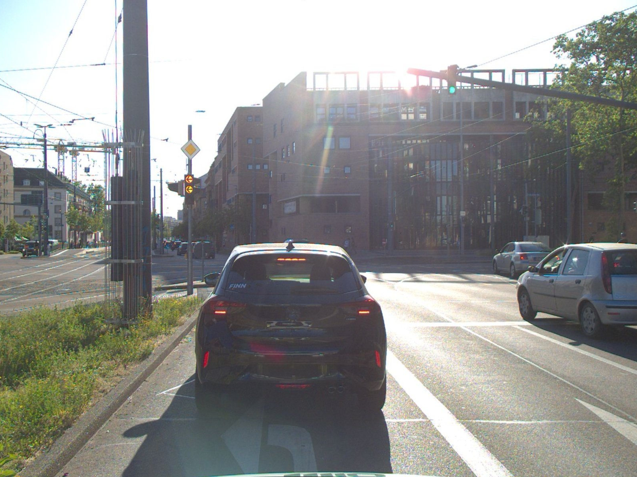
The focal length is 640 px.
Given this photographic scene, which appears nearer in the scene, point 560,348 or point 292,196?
point 560,348

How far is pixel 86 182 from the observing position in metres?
38.3

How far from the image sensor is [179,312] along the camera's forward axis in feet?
35.8

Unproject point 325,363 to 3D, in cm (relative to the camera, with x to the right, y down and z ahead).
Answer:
(5, 99, 536)

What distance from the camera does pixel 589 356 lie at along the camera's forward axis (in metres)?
8.63

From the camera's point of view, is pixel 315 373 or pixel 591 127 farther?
pixel 591 127

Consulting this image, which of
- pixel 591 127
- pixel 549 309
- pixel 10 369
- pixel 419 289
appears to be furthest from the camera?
pixel 591 127

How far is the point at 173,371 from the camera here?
735 cm

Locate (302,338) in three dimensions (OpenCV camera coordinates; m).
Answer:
(-0.13, 0.78, 5.26)

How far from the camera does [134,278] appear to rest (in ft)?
34.2

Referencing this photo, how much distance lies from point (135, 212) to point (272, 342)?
5.82m

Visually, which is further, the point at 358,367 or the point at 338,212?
the point at 338,212

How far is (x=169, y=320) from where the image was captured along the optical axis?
10605mm

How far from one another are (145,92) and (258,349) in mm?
6775

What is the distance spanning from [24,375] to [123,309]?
5636mm

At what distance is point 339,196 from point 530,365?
6799 cm

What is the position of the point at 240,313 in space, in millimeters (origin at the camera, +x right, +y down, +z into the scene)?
(-660, 605, 5440)

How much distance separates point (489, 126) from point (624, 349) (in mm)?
69063

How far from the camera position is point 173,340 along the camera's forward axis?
8.81 m

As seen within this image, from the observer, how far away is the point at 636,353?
898 centimetres

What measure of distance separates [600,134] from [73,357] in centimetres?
4159

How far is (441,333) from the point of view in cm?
1061

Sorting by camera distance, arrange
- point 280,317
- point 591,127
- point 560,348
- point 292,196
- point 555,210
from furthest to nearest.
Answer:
point 292,196, point 555,210, point 591,127, point 560,348, point 280,317
